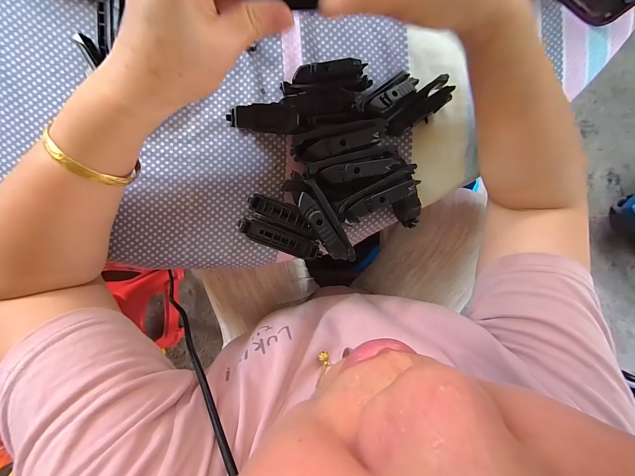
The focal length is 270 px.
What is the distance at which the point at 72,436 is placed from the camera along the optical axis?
0.158 m

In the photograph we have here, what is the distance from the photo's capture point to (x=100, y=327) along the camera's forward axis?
203 millimetres

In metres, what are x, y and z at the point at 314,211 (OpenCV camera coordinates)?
(-0.003, -0.022, 0.224)

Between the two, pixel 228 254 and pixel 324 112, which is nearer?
pixel 324 112

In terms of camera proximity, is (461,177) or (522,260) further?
(461,177)

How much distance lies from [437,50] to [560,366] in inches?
11.51

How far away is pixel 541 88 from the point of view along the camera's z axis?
0.197 metres

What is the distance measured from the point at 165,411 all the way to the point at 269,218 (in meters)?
0.162

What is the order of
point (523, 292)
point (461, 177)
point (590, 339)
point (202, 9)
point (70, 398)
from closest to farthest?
point (202, 9), point (70, 398), point (590, 339), point (523, 292), point (461, 177)

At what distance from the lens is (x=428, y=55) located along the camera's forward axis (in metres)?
0.269

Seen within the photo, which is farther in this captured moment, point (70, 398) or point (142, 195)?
point (142, 195)

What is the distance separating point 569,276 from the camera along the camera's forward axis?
0.226 meters

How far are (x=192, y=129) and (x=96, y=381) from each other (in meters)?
0.211

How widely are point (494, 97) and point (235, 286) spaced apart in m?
0.330

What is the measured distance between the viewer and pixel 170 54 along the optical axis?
14.3 centimetres

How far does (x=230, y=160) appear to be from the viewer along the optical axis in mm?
256

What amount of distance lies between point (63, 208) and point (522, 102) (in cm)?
34.2

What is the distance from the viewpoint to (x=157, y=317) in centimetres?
105.6

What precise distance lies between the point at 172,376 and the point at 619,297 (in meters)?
1.929

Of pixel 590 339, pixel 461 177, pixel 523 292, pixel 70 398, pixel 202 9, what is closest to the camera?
pixel 202 9

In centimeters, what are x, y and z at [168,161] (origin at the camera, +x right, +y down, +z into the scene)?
(-13.9, -7.1, 25.0)

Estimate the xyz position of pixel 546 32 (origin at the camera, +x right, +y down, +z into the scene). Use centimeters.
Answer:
(23.0, -20.6, 27.0)

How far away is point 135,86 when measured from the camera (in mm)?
152
